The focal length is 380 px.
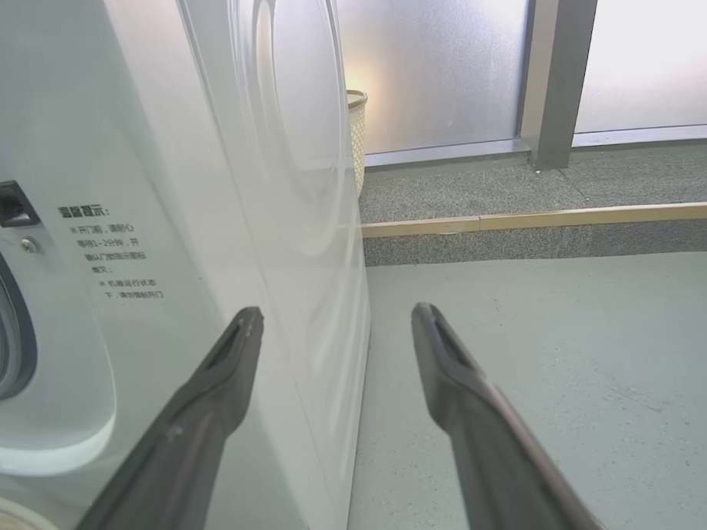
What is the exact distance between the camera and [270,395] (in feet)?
0.767

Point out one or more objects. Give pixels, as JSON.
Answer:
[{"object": "woven bin", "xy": [356, 141]}]

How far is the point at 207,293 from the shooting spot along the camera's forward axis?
0.549 feet

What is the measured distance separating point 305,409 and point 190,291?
0.179 meters

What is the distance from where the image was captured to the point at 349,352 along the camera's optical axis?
1.692ft

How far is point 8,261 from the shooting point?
193 mm

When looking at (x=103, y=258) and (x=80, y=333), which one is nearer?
(x=103, y=258)

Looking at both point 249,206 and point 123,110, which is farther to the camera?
point 249,206

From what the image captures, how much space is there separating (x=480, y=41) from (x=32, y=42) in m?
1.053

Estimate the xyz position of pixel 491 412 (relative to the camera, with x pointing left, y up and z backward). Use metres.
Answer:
(-0.026, -0.028, -0.073)

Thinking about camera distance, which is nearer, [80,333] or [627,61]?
[80,333]

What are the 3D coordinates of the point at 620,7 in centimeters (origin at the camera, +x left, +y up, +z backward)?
(-61.7, 59.5, -86.3)

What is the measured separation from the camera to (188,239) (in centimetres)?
15.3

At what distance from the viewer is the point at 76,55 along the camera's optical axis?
11.4 centimetres

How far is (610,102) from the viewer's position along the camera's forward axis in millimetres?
984

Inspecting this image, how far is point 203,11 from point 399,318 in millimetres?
685

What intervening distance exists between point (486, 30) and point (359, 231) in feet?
2.220

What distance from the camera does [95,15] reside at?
10.8 centimetres
